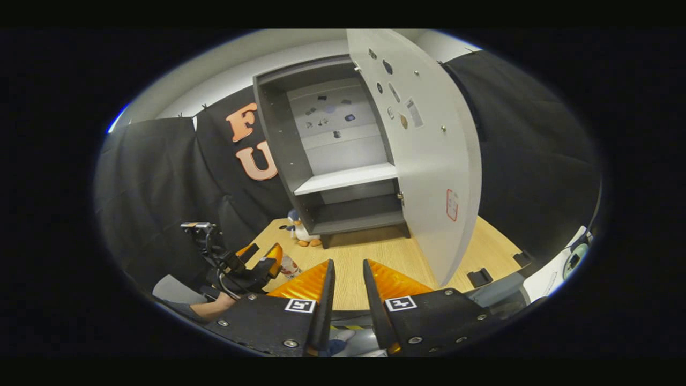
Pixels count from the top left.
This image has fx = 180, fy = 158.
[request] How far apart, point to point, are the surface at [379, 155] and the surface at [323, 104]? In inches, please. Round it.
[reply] 16 inches.
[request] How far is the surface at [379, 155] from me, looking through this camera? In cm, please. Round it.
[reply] 84 centimeters.
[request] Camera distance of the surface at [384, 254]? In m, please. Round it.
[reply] 0.63 meters.
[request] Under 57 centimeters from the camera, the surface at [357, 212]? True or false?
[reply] False.
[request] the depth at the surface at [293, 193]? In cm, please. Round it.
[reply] 63 centimeters.
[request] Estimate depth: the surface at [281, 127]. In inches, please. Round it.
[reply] 24 inches.
